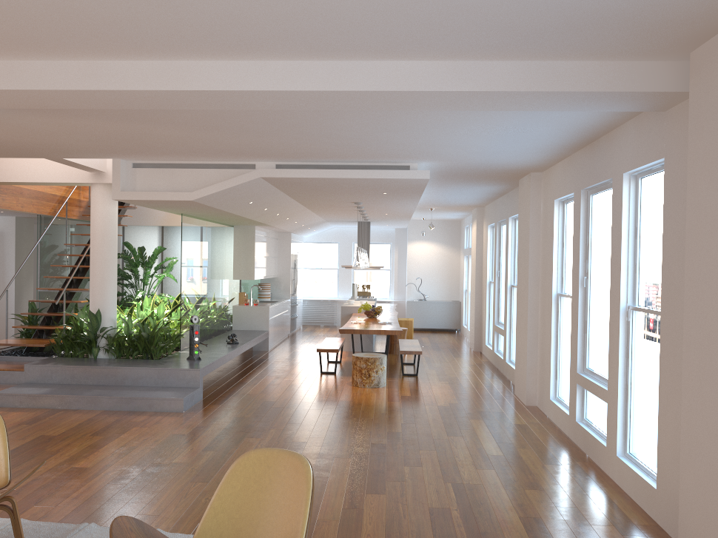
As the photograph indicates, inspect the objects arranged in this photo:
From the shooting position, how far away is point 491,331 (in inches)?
455

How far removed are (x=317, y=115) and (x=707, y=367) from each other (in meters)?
3.02

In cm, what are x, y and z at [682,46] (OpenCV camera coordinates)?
(170, -117, 348)

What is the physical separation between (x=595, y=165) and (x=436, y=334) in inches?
386

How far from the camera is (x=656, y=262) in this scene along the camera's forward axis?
15.0 feet

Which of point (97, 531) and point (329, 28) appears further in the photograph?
point (97, 531)

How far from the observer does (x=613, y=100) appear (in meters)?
3.94

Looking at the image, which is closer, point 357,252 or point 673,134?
point 673,134

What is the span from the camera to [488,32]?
332 centimetres

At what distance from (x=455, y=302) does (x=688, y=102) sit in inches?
477

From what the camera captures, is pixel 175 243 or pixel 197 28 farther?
pixel 175 243

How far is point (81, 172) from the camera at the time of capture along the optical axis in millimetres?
8234

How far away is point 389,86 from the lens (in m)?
3.80

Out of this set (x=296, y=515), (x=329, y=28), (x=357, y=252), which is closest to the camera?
(x=296, y=515)

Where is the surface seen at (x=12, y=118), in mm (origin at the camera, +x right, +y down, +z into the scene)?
(-2684, -1171, 5080)

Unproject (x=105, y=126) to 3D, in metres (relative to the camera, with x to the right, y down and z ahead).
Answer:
(-2.08, -1.16, 5.37)

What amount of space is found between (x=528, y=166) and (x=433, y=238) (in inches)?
360

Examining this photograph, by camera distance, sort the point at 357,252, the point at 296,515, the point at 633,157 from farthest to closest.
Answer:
the point at 357,252 > the point at 633,157 > the point at 296,515

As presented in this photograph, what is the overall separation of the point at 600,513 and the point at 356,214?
8.55 meters

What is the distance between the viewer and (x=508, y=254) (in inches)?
381

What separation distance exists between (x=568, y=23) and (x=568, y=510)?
3063 millimetres

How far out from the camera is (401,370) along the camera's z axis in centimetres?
1000

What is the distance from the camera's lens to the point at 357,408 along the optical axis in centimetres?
734
